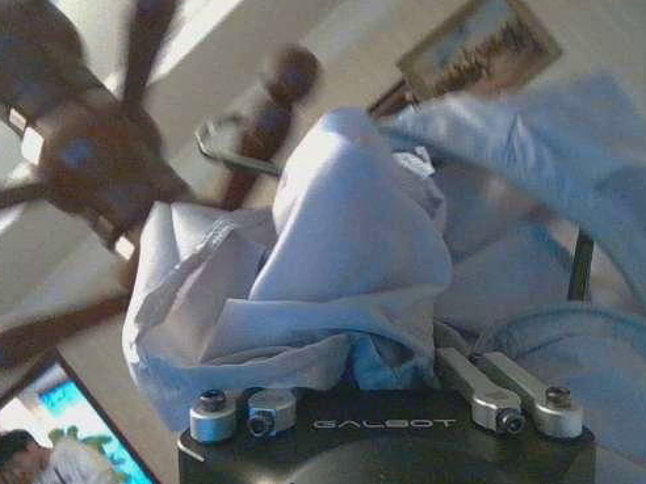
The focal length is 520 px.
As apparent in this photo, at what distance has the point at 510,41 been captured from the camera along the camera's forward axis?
3.07 metres

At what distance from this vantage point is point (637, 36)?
2.91 metres

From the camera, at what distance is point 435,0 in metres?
3.09

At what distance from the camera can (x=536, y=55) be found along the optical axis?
3046mm

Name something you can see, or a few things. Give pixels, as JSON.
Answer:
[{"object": "dark coat stand", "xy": [76, 141]}]

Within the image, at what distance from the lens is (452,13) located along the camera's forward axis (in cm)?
308.7

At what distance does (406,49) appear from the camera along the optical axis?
3.16 metres

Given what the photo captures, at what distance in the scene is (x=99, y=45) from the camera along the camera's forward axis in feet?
6.89

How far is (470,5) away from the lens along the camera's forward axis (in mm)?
3063
